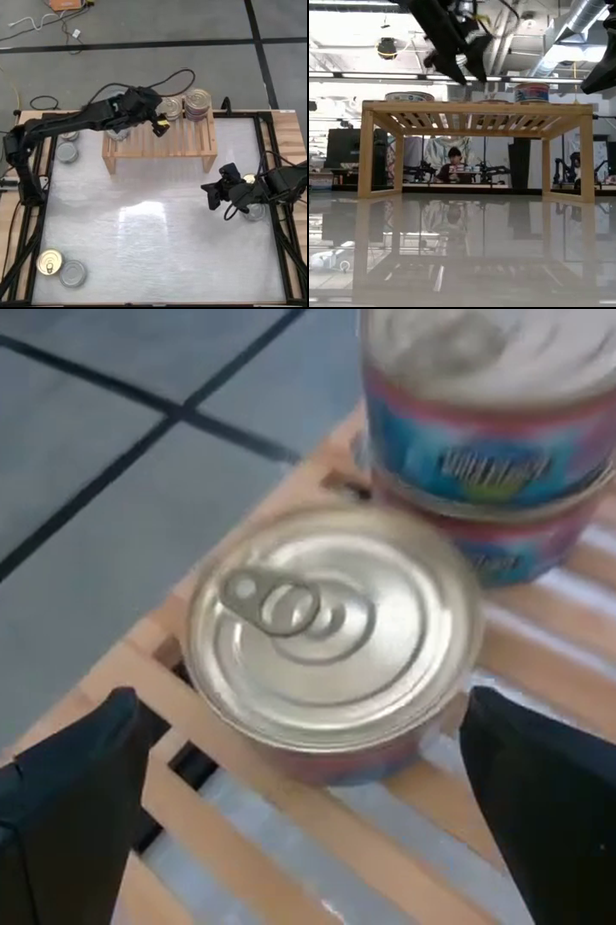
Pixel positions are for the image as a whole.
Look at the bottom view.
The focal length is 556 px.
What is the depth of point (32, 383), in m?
2.247
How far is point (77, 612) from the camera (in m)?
1.524
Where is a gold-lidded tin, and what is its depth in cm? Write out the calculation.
Pixel: (332, 640)
Opposite edges: (188, 629), (479, 629)
Apparent size = 479 - 188 = 291 px
Actual size: about 7.7 cm
Distance = focal length * actual size / apparent size = 556 * 7.7 / 291 = 14.7 cm
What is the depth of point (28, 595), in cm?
159.1
